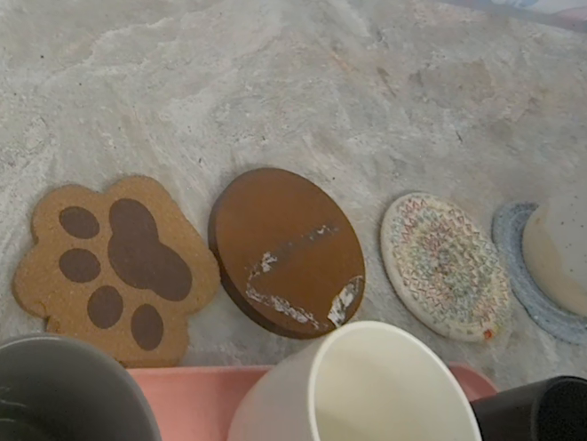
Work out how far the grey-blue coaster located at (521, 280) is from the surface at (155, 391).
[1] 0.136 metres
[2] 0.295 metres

2

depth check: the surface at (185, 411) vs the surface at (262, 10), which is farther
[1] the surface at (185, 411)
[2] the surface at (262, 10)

2

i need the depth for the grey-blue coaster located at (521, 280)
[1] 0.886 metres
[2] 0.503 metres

2

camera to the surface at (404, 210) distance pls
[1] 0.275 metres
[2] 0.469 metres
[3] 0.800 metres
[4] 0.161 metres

2

